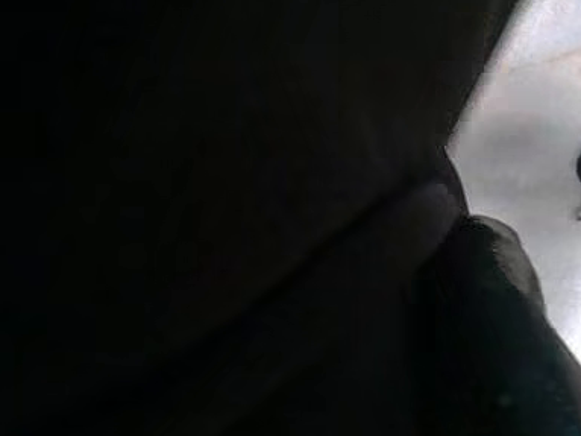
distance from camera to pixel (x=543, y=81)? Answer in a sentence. The z-distance from the camera to pixel (x=543, y=81) is 72.2 centimetres.
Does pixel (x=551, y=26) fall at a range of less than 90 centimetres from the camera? Yes
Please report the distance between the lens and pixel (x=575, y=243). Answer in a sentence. The camera depth at pixel (x=575, y=243) is 69.5 centimetres.
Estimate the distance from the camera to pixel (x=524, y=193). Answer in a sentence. In this image, the depth of pixel (x=524, y=193) is roughly 71.1 centimetres.
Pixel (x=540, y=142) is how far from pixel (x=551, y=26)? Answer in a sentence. A string stretched from pixel (x=551, y=26) to pixel (x=540, y=142) would measure 14.6 centimetres.
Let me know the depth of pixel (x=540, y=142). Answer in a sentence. Pixel (x=540, y=142) appears at a camera distance of 71.5 centimetres.
